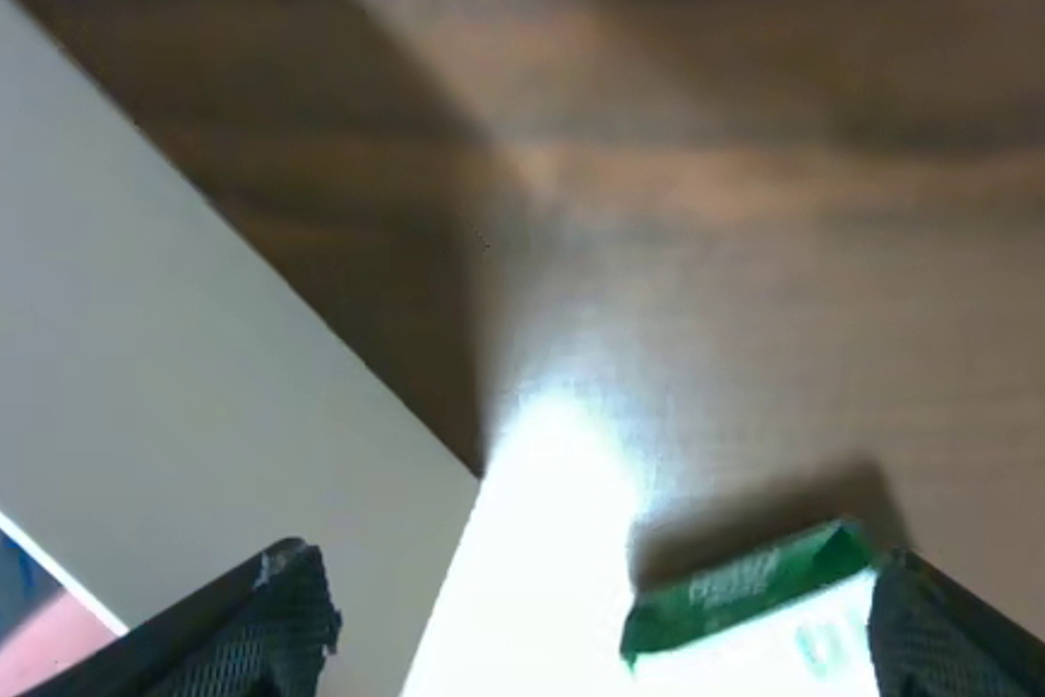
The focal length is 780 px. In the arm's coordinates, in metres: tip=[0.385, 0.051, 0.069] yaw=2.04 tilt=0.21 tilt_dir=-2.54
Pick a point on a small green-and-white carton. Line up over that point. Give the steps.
Small green-and-white carton: pixel (753, 580)
Spot straight below the gripper: (601, 402)
Gap right in the picture ≈ 0.033 m
Gap up in the picture ≈ -0.035 m
Picture right, in the arm's axes = (cos(yaw), sin(yaw)) = (cos(2.04), sin(2.04)) = (-0.452, 0.892)
Picture up, in the arm's axes = (-sin(yaw), cos(yaw)) = (-0.892, -0.452)
Move = gap right × picture right + gap up × picture up = 0.033 × (-0.452, 0.892) + (-0.035) × (-0.892, -0.452) = (0.016, 0.045) m
Goal = tip + move = (0.385, 0.051) + (0.016, 0.045) = (0.401, 0.096) m
Length of the move = √(0.016² + 0.045²) = 0.048 m
Lined up already (within 0.02 m)? 0.048 ≥ 0.02, so no
